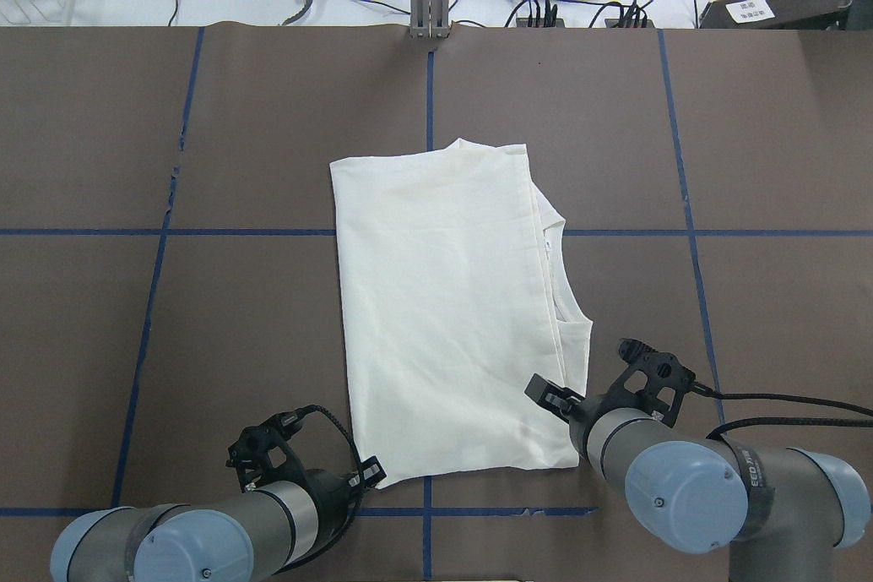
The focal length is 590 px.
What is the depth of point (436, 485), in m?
0.766
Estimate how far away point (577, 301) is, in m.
0.858
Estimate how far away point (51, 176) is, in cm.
92.8
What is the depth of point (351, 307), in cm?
83.6
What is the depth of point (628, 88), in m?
0.998
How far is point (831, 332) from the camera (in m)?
0.851
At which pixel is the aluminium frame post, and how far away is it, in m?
(429, 19), 0.991 m
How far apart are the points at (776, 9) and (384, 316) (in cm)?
95.2
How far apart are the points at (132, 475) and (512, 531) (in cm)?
49.5
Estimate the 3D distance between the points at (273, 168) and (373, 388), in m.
0.397
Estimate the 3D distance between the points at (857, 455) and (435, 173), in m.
0.706
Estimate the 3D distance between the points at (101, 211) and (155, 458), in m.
0.391
